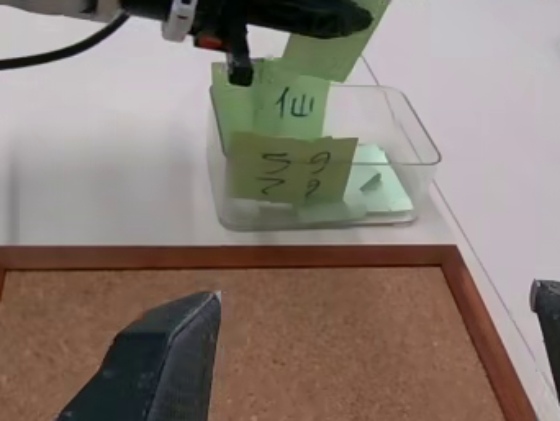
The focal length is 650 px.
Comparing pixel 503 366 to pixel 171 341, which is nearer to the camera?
pixel 171 341

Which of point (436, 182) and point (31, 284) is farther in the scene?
point (436, 182)

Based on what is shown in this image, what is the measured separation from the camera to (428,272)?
0.40 metres

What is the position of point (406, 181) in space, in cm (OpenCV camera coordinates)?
(8.0, -1.8, 40.2)

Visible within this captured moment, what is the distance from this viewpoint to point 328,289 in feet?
1.25

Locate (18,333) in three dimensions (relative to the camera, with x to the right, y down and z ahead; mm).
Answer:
(-129, 61, 325)

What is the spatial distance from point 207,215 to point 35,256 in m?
0.11

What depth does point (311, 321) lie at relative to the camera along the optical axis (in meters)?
0.36

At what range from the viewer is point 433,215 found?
448 millimetres

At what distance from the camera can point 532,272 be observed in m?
0.41

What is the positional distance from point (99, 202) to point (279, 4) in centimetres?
17.4

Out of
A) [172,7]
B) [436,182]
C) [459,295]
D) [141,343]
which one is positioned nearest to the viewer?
[141,343]

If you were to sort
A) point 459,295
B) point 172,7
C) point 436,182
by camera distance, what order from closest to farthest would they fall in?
1. point 172,7
2. point 459,295
3. point 436,182

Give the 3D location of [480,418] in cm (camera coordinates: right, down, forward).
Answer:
(10.3, 10.7, 32.1)

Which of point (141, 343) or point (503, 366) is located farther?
point (503, 366)

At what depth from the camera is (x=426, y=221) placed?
0.44m

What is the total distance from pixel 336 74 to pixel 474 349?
0.19m

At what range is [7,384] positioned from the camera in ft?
0.99

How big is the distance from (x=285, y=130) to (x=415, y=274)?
0.427 ft

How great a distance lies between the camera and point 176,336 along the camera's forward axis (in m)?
0.08

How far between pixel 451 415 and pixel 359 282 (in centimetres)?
9.8

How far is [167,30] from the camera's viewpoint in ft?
1.07

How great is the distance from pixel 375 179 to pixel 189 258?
4.82 inches
